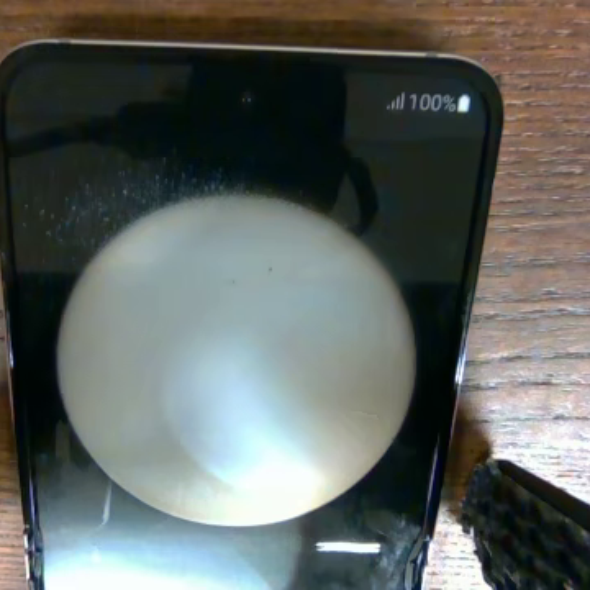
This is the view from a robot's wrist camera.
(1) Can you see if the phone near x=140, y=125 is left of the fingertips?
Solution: yes
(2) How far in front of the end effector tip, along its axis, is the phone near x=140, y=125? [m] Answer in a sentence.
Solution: Looking down the gripper's axis, the fingertips are behind the phone near x=140, y=125 by 0.007m.
